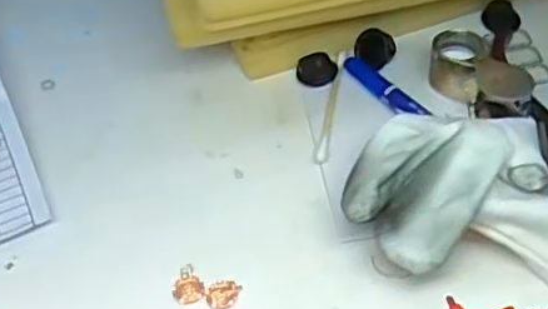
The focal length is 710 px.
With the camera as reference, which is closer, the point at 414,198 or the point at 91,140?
the point at 414,198

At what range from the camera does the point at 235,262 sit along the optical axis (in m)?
0.276

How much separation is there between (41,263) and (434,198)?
15.0 cm

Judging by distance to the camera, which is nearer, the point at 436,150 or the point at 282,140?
the point at 436,150

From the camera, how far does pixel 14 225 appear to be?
286 mm

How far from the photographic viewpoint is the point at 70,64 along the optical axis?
0.353m

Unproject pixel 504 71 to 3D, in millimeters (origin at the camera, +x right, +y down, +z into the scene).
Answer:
(99, -35, 300)

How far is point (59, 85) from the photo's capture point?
1.123ft

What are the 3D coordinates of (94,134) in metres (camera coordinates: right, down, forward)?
(-0.079, -0.009, 0.319)

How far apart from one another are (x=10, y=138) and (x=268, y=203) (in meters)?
0.116

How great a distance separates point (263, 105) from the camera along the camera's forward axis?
13.02 inches

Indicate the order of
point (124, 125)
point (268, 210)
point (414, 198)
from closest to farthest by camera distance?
point (414, 198), point (268, 210), point (124, 125)

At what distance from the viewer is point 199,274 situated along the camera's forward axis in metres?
0.273

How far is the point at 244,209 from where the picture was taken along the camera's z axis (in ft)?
0.958

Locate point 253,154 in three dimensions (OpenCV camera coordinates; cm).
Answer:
(-0.9, 0.0, 31.0)

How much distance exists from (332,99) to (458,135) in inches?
2.94

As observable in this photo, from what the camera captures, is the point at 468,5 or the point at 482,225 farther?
the point at 468,5

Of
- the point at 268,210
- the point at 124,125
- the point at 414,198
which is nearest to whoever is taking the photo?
the point at 414,198

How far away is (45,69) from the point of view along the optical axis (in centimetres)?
34.8

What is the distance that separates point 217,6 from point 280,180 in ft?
0.250

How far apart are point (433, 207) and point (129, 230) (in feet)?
0.393

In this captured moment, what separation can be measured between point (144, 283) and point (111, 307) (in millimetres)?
15

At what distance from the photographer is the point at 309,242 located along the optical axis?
28.0cm
